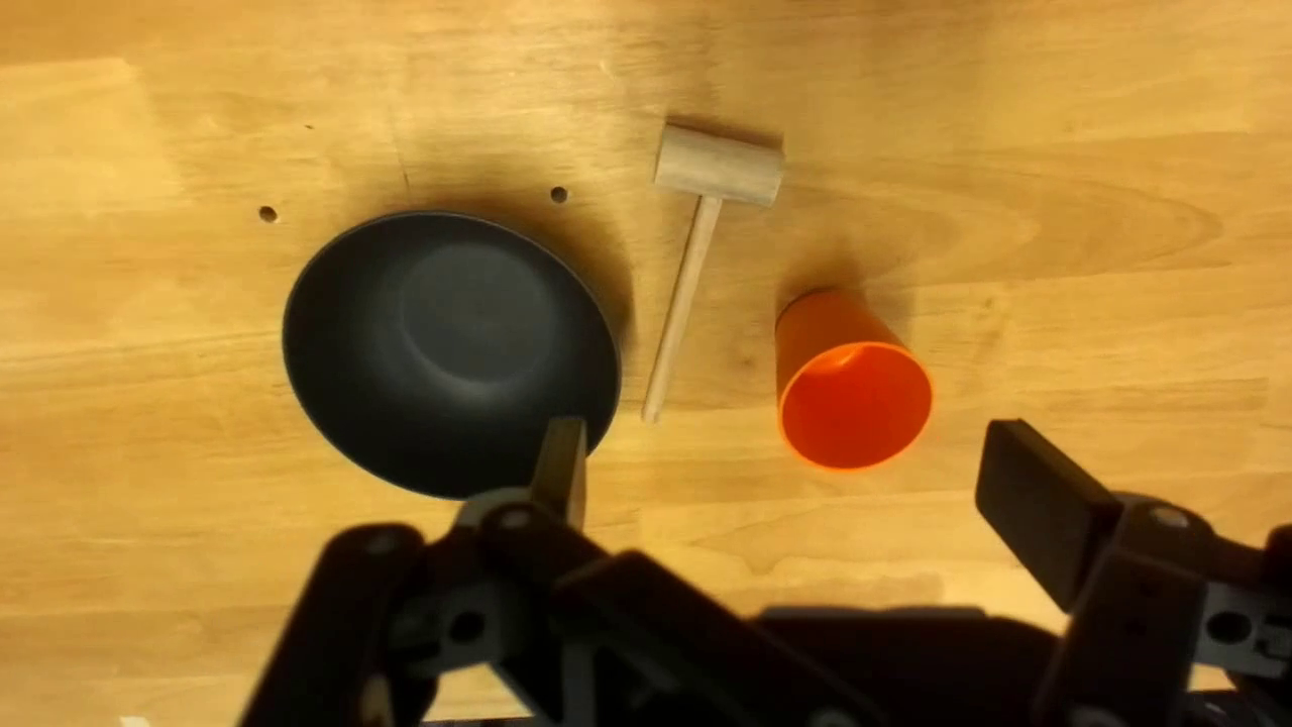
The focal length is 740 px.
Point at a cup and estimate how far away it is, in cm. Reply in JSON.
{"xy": [856, 405], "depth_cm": 42.6}
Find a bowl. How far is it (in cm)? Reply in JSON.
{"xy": [474, 312], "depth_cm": 44.0}
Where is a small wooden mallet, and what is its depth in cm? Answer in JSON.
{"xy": [720, 167], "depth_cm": 37.4}
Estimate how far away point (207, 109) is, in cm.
39.2
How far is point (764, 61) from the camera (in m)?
0.378
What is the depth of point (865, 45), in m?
0.375
